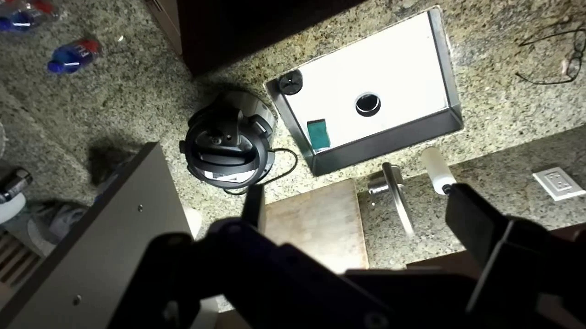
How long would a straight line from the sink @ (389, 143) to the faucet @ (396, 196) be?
39.9 centimetres.
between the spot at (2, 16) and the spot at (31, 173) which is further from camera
The spot at (31, 173).
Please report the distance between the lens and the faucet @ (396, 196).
83.2 centimetres.
